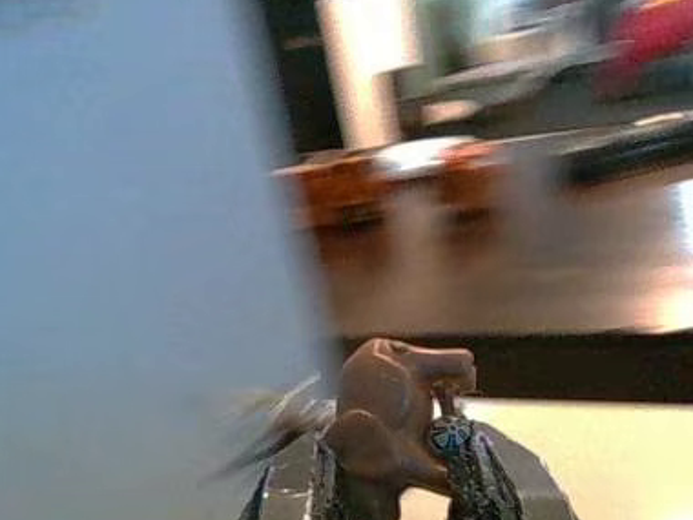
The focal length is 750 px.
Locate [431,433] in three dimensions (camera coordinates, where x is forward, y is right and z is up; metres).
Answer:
(0.111, 0.013, -0.026)

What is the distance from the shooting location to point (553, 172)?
36.05 inches

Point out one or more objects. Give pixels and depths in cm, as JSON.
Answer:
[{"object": "small brown key fob", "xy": [389, 413], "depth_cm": 11.3}]

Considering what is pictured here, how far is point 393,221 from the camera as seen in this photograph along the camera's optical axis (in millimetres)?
865

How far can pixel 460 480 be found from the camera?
9.6 centimetres

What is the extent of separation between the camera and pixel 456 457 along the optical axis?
103mm

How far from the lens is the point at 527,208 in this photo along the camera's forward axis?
2.816ft

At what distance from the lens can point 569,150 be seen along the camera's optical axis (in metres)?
0.965

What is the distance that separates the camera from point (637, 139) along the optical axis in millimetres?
927

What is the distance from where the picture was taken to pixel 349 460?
0.358 ft
